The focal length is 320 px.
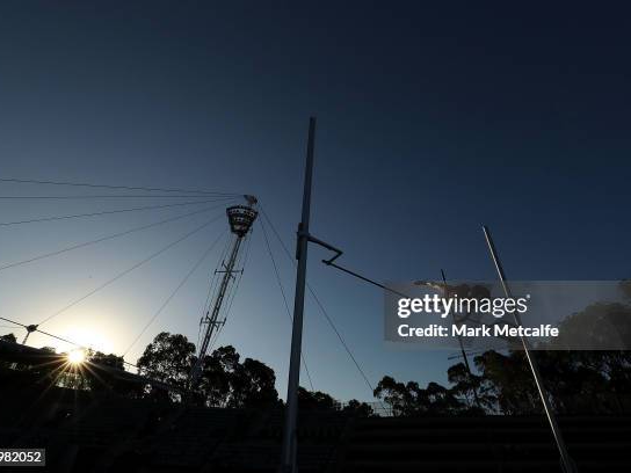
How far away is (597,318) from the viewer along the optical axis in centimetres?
3285

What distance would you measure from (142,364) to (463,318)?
195ft

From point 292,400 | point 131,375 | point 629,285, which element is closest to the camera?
point 292,400

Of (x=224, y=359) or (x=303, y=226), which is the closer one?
(x=303, y=226)

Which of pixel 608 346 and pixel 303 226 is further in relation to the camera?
pixel 608 346

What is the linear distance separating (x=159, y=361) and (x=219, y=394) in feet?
38.2

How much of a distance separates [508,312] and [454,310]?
10.5ft

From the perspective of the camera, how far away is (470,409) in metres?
22.5

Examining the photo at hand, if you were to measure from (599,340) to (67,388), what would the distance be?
167ft

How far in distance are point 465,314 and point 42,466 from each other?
23.9 metres

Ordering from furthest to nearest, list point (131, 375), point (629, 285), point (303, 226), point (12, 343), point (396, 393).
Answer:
point (396, 393) > point (629, 285) > point (131, 375) > point (12, 343) > point (303, 226)

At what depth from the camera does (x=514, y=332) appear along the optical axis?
9.46m

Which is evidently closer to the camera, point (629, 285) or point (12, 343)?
point (12, 343)

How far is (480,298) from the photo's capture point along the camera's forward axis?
30.8 ft

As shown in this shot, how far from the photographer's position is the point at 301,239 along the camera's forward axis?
4421 millimetres

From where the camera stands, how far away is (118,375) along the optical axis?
21765mm

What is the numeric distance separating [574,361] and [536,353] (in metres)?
3.83

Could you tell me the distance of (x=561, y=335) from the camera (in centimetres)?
3649

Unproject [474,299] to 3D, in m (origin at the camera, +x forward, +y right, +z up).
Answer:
(9.51, 4.69, -1.85)

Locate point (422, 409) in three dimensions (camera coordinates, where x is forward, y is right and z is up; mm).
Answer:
(23478, 7758, -12549)

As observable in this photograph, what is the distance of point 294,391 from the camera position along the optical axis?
3.29m

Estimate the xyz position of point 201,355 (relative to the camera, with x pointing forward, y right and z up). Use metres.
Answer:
(33.67, -11.82, -12.22)

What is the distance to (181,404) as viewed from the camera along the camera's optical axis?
28.3 metres
